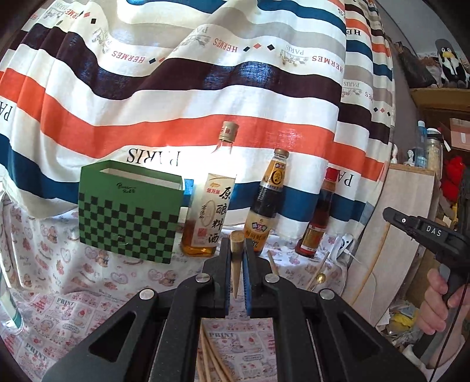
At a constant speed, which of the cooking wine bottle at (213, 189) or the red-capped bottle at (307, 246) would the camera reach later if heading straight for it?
the red-capped bottle

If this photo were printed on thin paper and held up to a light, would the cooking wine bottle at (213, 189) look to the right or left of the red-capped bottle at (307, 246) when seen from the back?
right

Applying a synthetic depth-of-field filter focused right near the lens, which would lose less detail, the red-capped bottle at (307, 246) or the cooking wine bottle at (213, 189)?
the cooking wine bottle

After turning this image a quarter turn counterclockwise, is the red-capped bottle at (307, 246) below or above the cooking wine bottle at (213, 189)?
above

